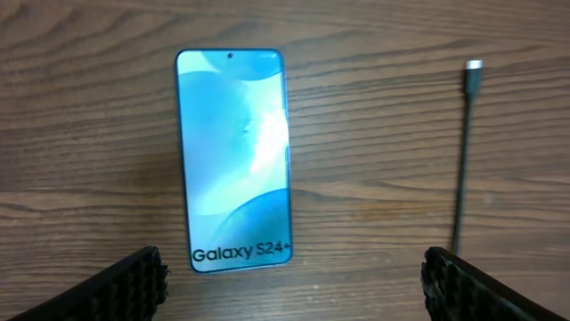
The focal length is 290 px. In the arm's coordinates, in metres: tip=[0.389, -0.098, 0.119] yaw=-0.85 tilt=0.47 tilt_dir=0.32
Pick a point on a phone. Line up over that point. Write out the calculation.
Phone: at (233, 160)
Where the gripper would land: (252, 202)
Offset right in the picture ≈ -0.013 m
Offset up in the picture ≈ 0.030 m
Picture right, in the arm's axes = (cos(yaw), sin(yaw)) = (cos(-0.85), sin(-0.85)) = (0.660, -0.751)
Picture up, in the arm's axes = (-sin(yaw), cos(yaw)) = (0.751, 0.660)
Move = offset right * picture right + offset up * picture up = -0.013 * (0.660, -0.751) + 0.030 * (0.751, 0.660) = (0.014, 0.030) m
Goal = tip + move = (0.389, -0.098) + (0.014, 0.030) = (0.403, -0.068) m
Length of the move = sqrt(0.014^2 + 0.030^2) = 0.033 m
Already lined up (within 0.02 m)? 0.033 >= 0.02, so no
